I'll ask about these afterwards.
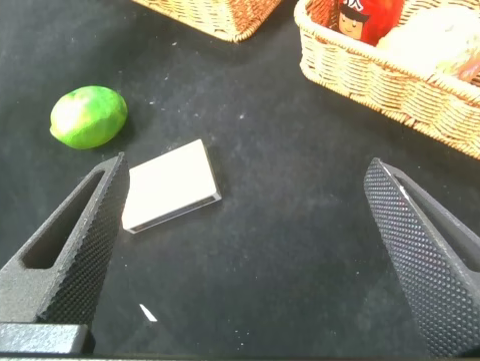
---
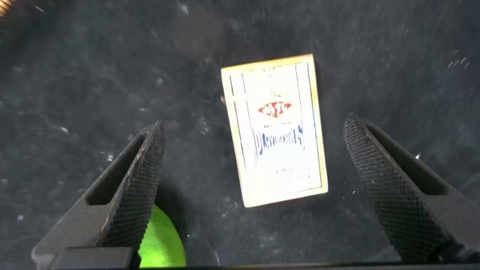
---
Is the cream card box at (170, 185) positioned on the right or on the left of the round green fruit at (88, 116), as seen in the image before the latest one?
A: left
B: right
B
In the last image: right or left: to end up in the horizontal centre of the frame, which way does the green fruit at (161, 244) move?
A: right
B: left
A
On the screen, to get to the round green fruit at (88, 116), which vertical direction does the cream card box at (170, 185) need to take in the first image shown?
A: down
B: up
B
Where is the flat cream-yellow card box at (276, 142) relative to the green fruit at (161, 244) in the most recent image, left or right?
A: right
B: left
A
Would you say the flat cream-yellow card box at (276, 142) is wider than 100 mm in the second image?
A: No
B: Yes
A
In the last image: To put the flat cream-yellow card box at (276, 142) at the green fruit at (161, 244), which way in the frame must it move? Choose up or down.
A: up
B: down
B
